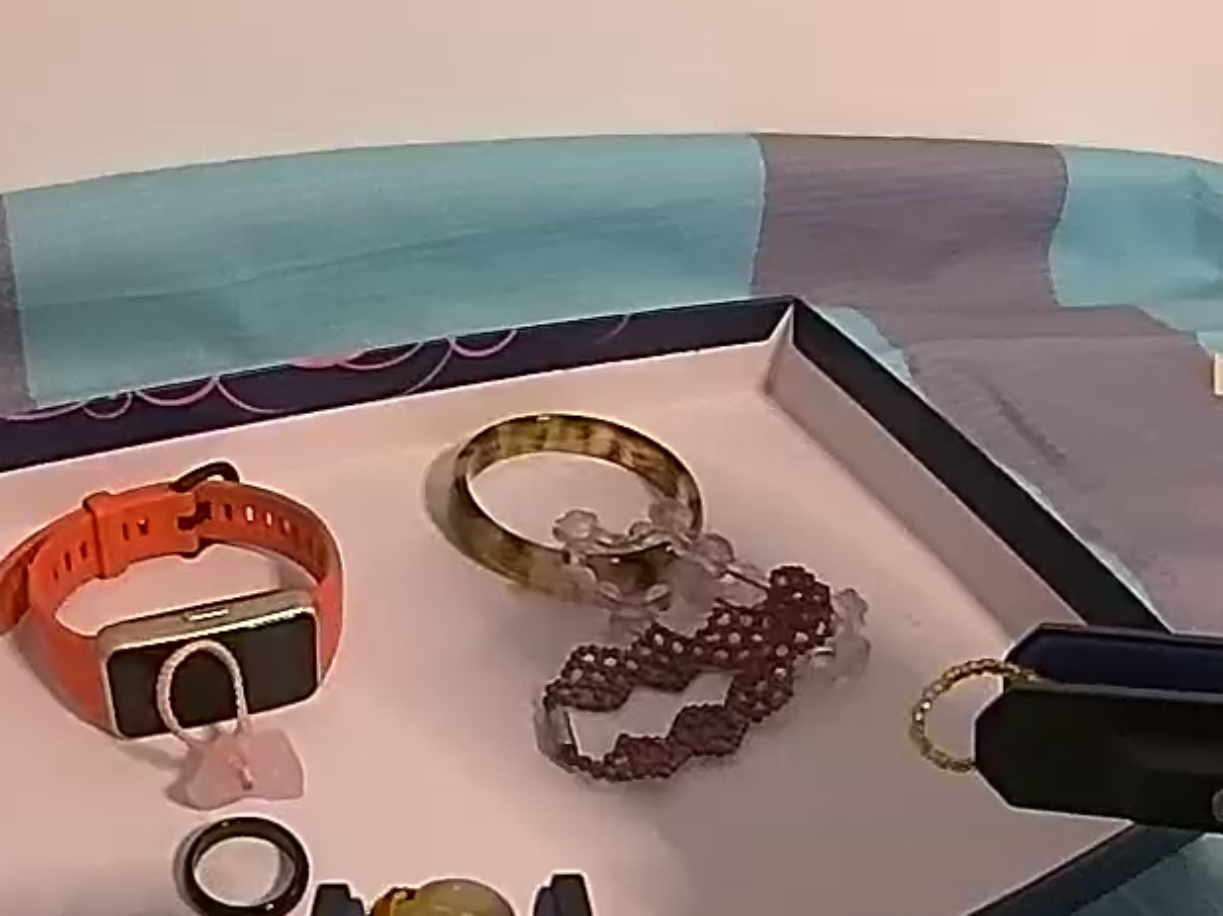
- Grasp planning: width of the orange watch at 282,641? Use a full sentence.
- The orange watch at 282,641 is roughly 0.069 m across.
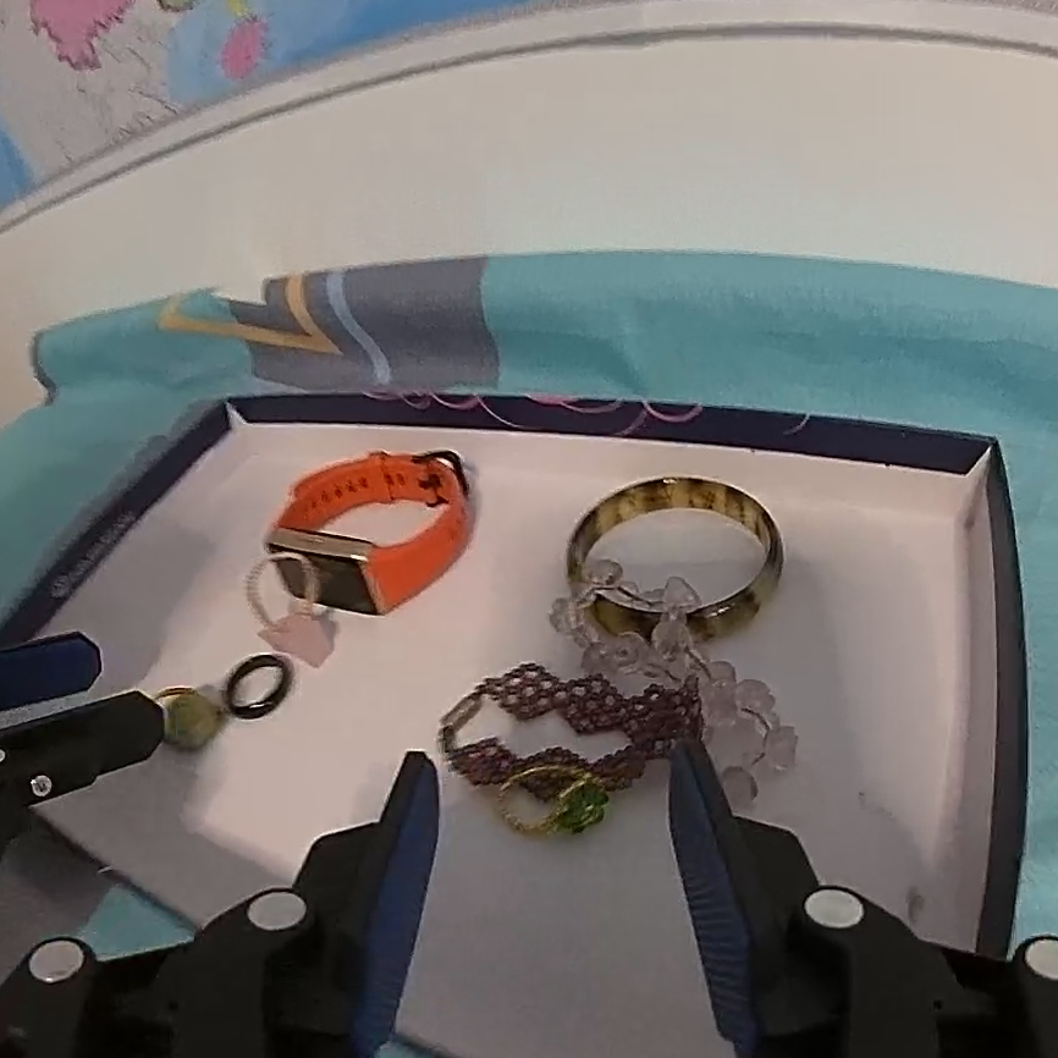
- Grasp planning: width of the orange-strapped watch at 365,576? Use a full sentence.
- The orange-strapped watch at 365,576 is roughly 0.063 m across.
